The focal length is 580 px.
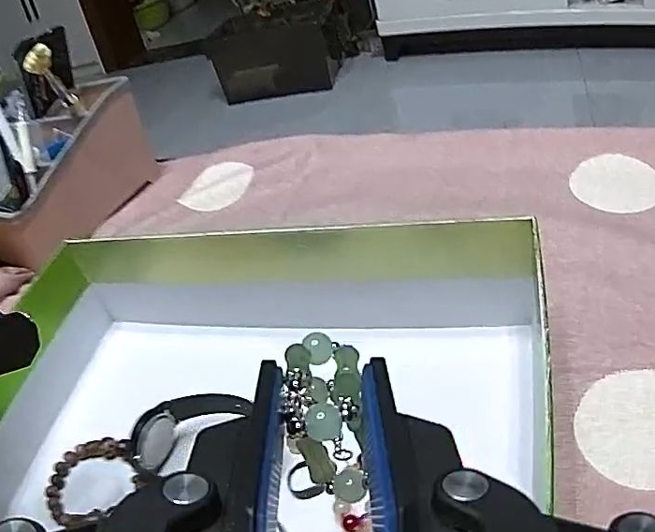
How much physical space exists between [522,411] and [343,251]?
0.389 ft

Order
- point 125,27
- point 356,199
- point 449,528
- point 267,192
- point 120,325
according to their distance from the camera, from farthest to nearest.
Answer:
point 125,27
point 267,192
point 356,199
point 120,325
point 449,528

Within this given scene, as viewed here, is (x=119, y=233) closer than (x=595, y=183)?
No

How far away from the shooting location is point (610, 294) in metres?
0.301

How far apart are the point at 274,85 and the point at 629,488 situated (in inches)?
66.98

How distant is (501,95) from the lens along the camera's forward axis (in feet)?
4.832

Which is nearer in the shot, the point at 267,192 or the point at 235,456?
the point at 235,456

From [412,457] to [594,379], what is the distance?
213 millimetres

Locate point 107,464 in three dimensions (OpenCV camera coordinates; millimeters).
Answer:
(-120, 110, 287)

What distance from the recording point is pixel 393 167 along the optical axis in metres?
0.450

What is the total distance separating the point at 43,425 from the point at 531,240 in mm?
289

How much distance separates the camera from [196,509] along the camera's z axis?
7.5 centimetres

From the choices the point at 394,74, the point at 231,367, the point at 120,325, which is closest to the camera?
the point at 231,367

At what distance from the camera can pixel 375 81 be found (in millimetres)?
1704

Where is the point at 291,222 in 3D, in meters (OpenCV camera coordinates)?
(-0.027, -0.032, 0.429)

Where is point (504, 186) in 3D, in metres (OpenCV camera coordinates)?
(0.128, -0.056, 0.401)

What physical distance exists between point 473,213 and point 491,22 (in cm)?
144.2

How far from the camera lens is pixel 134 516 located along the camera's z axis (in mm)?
70

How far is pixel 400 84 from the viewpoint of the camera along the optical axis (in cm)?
165.2

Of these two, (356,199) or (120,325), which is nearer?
(120,325)

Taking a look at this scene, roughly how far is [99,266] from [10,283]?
157mm

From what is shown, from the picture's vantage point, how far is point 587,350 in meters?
0.277

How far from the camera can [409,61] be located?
1763mm
